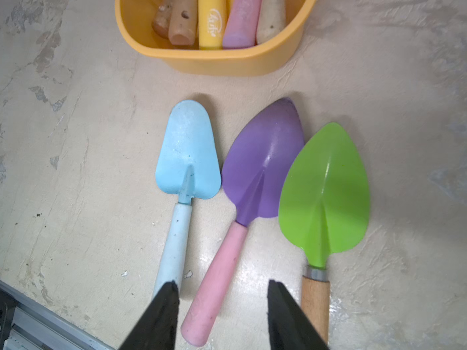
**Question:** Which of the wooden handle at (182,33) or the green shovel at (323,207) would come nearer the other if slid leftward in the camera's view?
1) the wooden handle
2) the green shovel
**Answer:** 2)

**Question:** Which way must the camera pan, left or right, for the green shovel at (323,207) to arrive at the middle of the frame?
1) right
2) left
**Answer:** 1)

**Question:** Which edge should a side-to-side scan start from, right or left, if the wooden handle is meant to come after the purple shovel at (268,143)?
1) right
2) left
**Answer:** 1)

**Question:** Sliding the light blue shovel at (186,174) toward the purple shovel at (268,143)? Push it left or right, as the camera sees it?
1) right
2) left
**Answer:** 1)

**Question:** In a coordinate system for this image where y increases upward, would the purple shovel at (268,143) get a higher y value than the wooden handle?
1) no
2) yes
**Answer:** 1)

